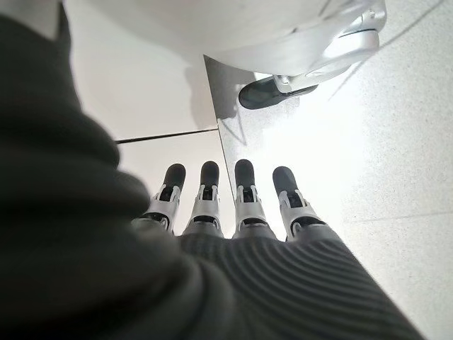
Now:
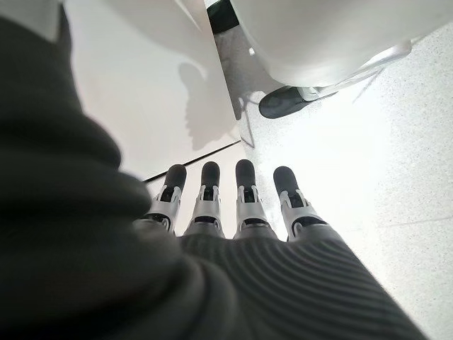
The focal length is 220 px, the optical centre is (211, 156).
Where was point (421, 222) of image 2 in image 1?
[383, 219]
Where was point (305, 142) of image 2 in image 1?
[281, 136]
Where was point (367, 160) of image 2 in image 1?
[338, 157]
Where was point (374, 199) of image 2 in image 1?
[341, 195]
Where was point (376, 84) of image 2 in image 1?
[351, 84]
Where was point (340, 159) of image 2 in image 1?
[313, 155]
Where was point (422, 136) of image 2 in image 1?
[390, 137]
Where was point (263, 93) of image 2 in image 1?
[243, 84]
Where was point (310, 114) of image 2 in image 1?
[288, 109]
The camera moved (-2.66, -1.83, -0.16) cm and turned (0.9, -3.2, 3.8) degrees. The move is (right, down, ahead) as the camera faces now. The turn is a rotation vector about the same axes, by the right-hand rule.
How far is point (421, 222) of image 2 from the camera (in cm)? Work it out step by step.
In image 1: (383, 219)
Lens distortion: too large to triangulate
Depth ≈ 49.3 cm
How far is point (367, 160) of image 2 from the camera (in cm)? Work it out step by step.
In image 1: (338, 157)
Lens distortion: too large to triangulate
Depth ≈ 51.0 cm
